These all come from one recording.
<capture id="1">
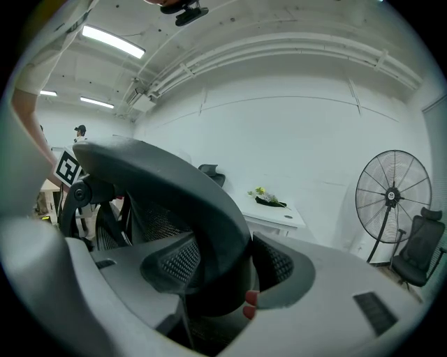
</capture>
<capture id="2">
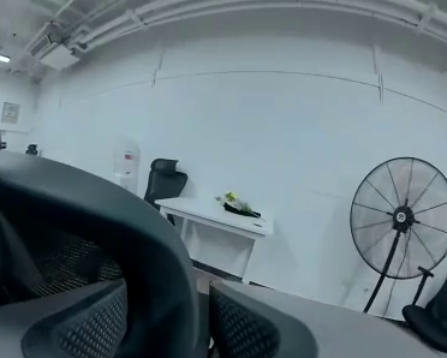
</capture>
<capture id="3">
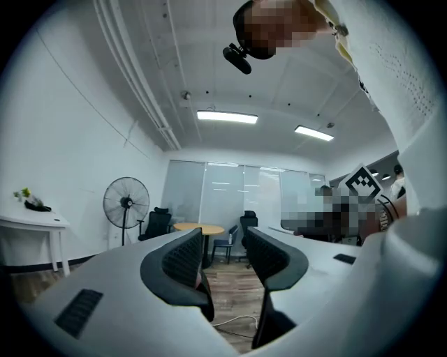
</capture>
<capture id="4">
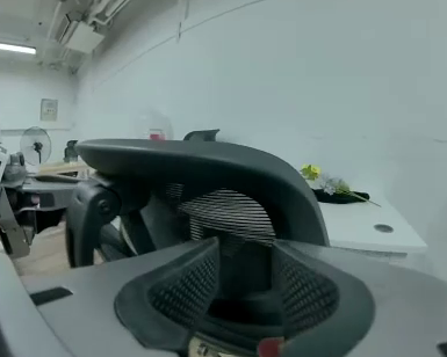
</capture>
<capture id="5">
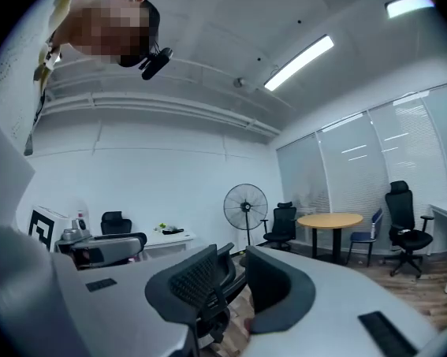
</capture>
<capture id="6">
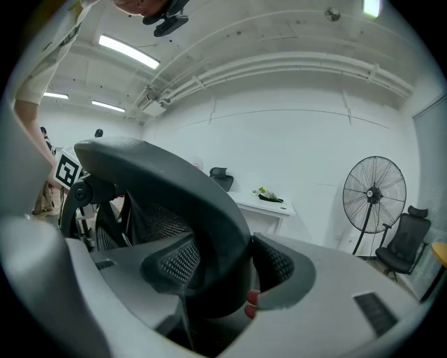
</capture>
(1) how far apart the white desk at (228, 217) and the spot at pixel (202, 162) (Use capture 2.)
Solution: roughly 2.8 feet
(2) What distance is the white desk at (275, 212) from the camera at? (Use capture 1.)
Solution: roughly 3.1 feet
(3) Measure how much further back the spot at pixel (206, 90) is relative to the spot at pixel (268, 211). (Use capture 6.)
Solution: roughly 4.6 feet
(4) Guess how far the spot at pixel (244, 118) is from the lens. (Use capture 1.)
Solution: roughly 5.1 feet
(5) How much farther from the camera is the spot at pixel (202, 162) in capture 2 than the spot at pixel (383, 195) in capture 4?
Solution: 4.4 feet
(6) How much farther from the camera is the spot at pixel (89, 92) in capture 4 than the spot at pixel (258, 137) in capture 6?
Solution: 5.1 feet
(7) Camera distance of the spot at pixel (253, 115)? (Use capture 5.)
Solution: roughly 11.4 feet
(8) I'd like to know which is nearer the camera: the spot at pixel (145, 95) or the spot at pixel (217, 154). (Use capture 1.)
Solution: the spot at pixel (217, 154)
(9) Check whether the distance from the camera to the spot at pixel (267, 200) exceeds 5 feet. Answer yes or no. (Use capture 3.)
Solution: yes
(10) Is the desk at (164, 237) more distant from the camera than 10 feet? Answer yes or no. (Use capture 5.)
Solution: no
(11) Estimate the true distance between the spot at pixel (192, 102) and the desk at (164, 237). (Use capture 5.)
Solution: roughly 7.9 feet
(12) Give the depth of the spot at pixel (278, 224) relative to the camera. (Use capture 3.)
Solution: roughly 9.2 feet
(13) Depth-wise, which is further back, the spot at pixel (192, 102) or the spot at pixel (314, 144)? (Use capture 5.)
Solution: the spot at pixel (314, 144)
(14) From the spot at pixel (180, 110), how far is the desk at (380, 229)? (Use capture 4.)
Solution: roughly 6.0 feet
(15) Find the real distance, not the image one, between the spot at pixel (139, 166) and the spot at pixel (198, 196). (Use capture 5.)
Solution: roughly 4.2 feet
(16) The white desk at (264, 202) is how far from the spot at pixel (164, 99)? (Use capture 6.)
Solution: roughly 12.7 feet
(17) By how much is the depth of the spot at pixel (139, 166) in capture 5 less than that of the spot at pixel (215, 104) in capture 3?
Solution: 3.1 feet
